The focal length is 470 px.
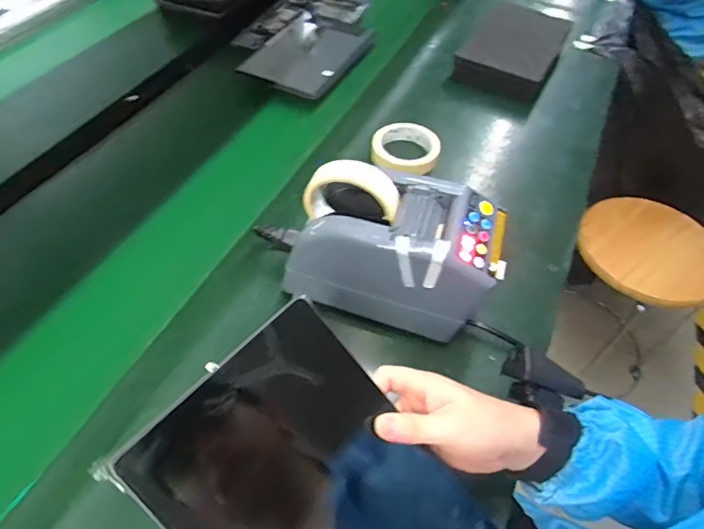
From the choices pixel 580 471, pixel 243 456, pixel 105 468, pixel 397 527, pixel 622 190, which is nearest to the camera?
pixel 105 468

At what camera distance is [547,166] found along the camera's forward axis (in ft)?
2.321

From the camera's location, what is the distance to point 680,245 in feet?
3.345

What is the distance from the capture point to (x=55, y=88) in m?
0.942

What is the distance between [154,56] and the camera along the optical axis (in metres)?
0.957

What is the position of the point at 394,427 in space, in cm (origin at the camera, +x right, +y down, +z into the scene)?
(3.2, 12.3, 35.6)

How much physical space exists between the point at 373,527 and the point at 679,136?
38.29 inches

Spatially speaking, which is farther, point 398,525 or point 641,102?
point 641,102

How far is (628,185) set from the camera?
1.096 metres

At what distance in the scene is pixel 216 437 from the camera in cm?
61.7

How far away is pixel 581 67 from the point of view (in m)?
0.872

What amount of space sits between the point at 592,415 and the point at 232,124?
0.720m

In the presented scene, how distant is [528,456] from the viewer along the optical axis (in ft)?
1.214

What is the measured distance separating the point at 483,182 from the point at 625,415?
384 millimetres

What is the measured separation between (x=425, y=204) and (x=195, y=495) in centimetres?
46.9

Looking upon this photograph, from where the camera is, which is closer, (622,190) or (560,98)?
(560,98)

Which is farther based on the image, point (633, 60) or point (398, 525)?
point (633, 60)

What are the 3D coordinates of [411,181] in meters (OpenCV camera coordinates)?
(0.063, -0.087, 0.491)

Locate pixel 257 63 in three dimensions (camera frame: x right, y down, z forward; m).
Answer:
(-0.160, -0.340, 0.793)

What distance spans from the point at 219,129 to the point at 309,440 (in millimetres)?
551

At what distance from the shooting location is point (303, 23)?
877 mm

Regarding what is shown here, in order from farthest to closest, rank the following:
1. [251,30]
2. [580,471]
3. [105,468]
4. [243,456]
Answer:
[251,30]
[243,456]
[580,471]
[105,468]

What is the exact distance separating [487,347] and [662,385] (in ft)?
3.471
